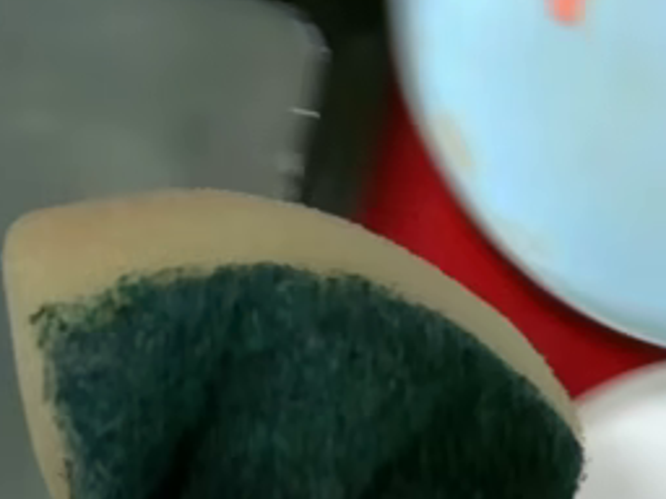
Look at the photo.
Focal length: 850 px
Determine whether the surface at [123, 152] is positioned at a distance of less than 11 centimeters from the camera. no
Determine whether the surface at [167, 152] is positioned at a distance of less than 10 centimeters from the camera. no
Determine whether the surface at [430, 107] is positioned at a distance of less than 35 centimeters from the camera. yes
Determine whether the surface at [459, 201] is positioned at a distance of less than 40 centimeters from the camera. yes
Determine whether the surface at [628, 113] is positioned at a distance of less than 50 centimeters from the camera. yes
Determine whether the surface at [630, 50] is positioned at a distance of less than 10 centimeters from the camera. no
